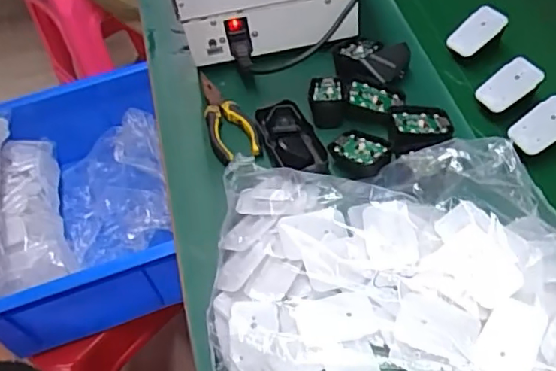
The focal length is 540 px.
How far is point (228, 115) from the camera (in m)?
0.623
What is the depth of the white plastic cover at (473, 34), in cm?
65.7
